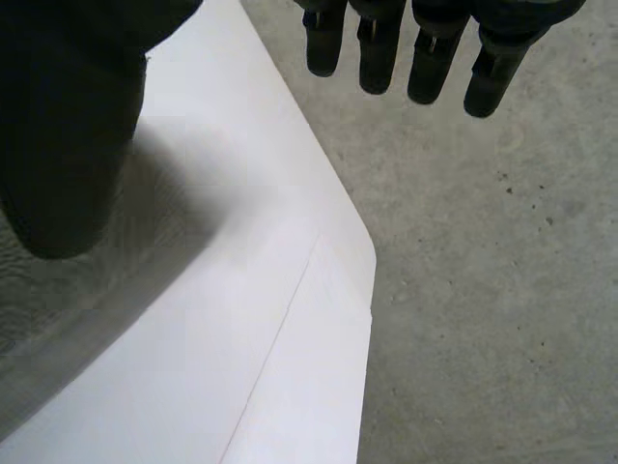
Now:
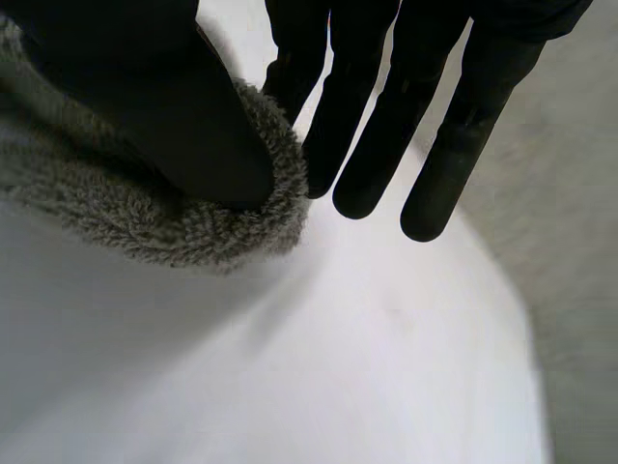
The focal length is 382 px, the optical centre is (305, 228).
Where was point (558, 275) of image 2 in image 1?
[408, 213]
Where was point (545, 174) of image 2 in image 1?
[404, 100]
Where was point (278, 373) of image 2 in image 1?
out of view
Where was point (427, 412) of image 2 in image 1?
[168, 382]
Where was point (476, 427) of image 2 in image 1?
[262, 390]
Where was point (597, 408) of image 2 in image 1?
[428, 343]
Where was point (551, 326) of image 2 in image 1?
[397, 266]
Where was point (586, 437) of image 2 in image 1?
[416, 369]
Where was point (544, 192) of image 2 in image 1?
[401, 121]
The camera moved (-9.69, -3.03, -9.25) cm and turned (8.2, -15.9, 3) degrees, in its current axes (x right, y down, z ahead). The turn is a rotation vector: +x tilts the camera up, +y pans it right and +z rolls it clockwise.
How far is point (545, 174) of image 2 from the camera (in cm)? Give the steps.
Match in image 1: (404, 100)
Lens distortion: small
Corrected for the turn = (404, 100) rotated by (-8.2, 15.9, -3) degrees = (516, 139)
Disparity in y = 139 - 174 = -35 px
Pixels from centre = 139 - 228 = -89 px
Depth = (focal length * move down - pixels from centre * move ahead) / disparity = (382 * (-3.03) - (-89) * (-9.25)) / (-35) = (-1157.46 - 823.25) / (-35) = -1980.71 / (-35) = 56.6 cm
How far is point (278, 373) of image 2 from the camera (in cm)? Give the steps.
Match in image 1: out of view, so can't triangulate
Depth by eye ~ 19.6 cm
